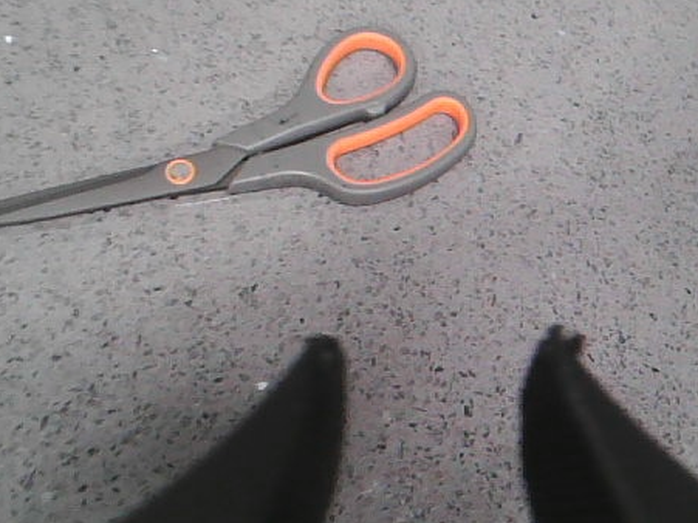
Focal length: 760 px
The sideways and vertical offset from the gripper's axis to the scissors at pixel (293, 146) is 2.2 in to the left and 0.9 in down.
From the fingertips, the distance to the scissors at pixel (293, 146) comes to 7.9 in.
